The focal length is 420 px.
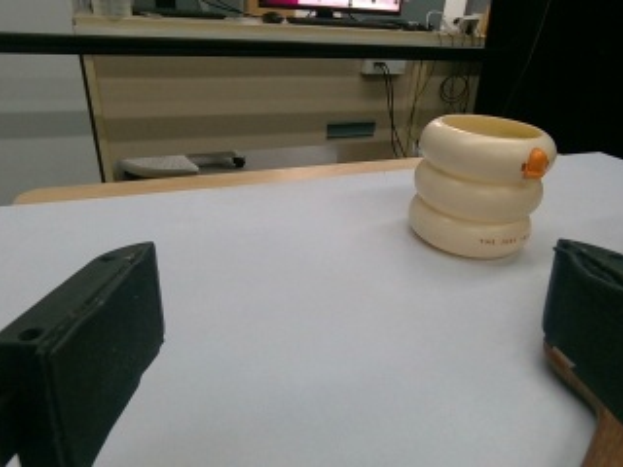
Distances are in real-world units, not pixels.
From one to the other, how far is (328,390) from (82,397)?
171mm

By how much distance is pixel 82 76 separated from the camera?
3.969ft

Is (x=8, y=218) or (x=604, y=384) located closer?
(x=604, y=384)

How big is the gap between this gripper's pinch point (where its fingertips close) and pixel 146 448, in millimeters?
138

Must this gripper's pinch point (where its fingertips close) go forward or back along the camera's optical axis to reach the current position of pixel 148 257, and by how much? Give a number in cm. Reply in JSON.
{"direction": "back", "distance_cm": 2.8}

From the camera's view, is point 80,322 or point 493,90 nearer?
point 80,322

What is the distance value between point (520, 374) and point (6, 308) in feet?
1.011

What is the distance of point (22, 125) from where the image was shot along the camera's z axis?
1.195 meters

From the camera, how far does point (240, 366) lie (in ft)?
0.750

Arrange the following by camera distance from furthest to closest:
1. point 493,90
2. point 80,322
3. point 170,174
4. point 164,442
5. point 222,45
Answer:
1. point 170,174
2. point 493,90
3. point 222,45
4. point 164,442
5. point 80,322

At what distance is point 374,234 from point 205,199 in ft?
0.563

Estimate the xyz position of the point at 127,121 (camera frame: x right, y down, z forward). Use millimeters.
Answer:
(-586, -357, 1337)

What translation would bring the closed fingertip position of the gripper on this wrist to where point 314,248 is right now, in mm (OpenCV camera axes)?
(-6, 5, 235)

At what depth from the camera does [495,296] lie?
0.988 feet

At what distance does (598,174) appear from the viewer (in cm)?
56.4

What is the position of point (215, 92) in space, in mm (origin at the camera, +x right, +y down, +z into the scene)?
(-320, -469, 1399)

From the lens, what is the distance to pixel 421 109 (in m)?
1.721

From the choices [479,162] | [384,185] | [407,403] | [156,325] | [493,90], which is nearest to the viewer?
[156,325]

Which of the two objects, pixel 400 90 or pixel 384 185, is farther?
pixel 400 90

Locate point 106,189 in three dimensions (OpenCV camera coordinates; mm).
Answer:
(-230, -49, 471)

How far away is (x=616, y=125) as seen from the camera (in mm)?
1075

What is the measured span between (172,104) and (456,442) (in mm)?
1378

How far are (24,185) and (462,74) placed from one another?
162.1 cm

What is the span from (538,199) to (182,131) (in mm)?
1289

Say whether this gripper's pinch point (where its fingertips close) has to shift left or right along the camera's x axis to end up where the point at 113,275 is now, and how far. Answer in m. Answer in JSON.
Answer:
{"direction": "left", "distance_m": 0.045}

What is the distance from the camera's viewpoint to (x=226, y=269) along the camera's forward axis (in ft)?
1.023

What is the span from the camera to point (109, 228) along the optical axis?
35.6 cm
